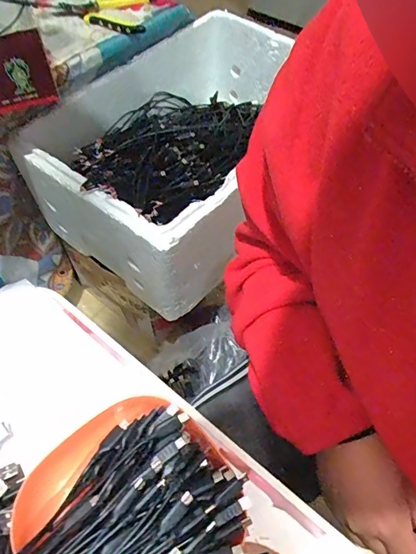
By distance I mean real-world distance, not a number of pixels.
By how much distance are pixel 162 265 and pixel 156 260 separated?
1.1cm

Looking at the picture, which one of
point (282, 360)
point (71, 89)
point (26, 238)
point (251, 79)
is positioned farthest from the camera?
point (251, 79)

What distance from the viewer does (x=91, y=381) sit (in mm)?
380

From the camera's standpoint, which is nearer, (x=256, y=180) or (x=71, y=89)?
(x=256, y=180)

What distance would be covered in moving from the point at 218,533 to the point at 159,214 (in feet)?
1.320

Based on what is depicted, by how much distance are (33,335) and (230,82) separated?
767mm

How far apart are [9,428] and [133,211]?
1.006ft

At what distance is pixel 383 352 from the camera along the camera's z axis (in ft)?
0.935

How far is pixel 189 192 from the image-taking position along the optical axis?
604 mm

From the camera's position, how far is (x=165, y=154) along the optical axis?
0.623 m

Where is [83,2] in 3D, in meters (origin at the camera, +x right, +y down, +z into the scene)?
(-0.214, -0.473, 0.718)

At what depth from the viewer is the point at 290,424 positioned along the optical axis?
353mm

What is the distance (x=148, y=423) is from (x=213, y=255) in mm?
363

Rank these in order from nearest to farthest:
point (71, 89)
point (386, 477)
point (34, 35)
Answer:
point (386, 477) < point (34, 35) < point (71, 89)

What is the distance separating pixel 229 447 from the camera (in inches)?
13.17

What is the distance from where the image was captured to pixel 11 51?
0.502 meters

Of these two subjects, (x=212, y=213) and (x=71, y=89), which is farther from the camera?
(x=71, y=89)

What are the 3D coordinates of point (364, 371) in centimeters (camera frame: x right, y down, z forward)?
(11.6, 7.0, 30.9)

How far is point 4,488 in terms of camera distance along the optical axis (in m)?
0.298

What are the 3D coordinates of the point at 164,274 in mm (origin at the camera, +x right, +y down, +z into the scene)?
(-60, -4, 579)

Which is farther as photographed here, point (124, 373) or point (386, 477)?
point (124, 373)

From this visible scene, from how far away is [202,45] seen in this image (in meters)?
0.844

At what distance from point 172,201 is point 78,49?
0.934 feet
